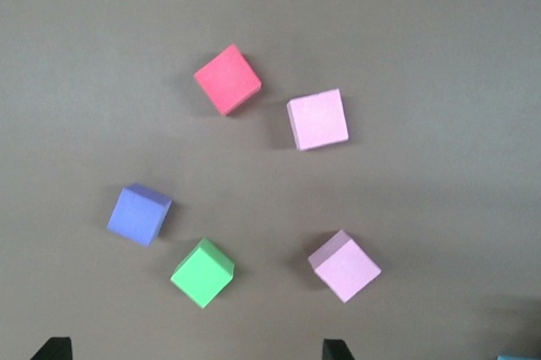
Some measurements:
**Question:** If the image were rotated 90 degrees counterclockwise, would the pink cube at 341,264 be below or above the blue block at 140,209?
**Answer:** above

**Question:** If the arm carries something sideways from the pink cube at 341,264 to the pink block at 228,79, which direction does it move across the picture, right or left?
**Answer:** left

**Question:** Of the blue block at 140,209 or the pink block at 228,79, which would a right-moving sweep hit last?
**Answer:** the pink block

